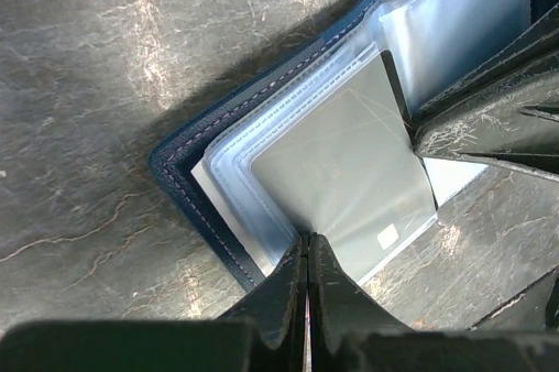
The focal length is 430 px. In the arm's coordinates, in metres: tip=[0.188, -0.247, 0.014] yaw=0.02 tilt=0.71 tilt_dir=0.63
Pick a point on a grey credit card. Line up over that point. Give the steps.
Grey credit card: at (344, 176)
Going straight down, the gripper lands at: (293, 234)
Offset right in the image ≈ 0.015 m
Offset up in the image ≈ 0.023 m
Image right, in the arm's axes = (cos(yaw), sin(yaw)) = (cos(0.02), sin(0.02)) = (1.000, 0.020)
Image up, in the arm's axes = (-sin(yaw), cos(yaw)) = (-0.020, 1.000)
Move = offset right × image right + offset up × image up = 0.015 × (1.000, 0.020) + 0.023 × (-0.020, 1.000) = (0.015, 0.023) m
Goal = tip + move = (0.188, -0.247) + (0.015, 0.023) = (0.203, -0.224) m
Length of the move = √(0.015² + 0.023²) = 0.027 m
Lined up before moving (within 0.02 m)? 0.027 ≥ 0.02, so no
